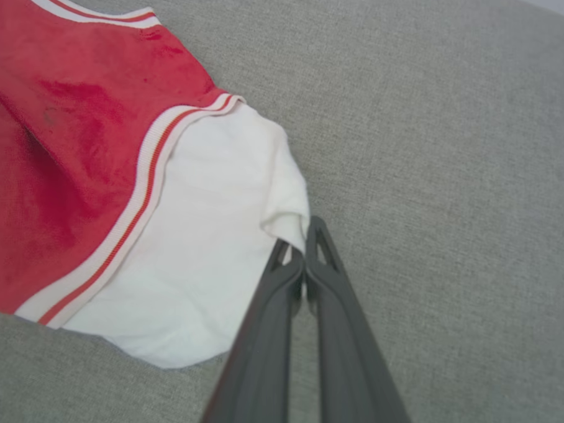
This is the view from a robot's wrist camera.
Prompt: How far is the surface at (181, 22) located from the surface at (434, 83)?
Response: 7.3 in

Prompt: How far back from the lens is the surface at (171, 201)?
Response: Approximately 6.3 in.

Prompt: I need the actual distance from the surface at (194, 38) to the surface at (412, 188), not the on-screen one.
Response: It comes to 7.0 in.

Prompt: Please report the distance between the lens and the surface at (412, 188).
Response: About 7.2 in from the camera.

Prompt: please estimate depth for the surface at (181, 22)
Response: The depth is 8.4 in.

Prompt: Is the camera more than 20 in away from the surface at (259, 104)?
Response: no

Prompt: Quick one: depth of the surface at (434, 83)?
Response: That's 8.2 in.

